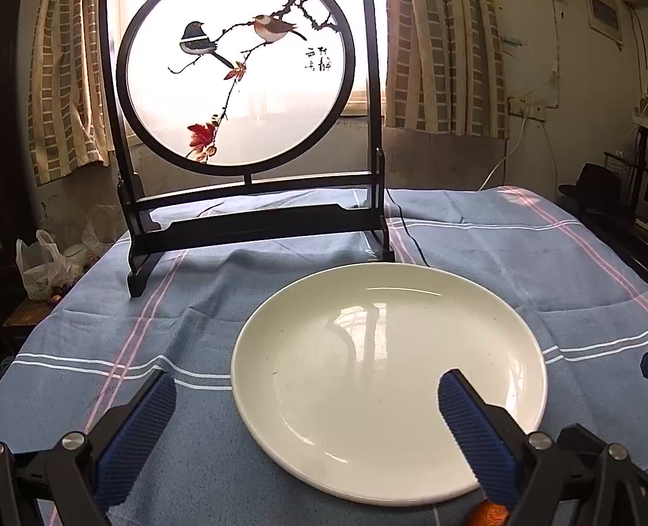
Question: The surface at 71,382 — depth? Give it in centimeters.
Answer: 23.2 centimeters

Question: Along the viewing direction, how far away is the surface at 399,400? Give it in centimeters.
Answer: 22.9 centimeters

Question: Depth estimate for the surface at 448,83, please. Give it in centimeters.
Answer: 81.2 centimeters

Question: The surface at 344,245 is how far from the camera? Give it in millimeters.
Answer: 467 millimeters

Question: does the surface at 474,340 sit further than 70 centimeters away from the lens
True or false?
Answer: false

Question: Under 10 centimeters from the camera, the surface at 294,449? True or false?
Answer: false

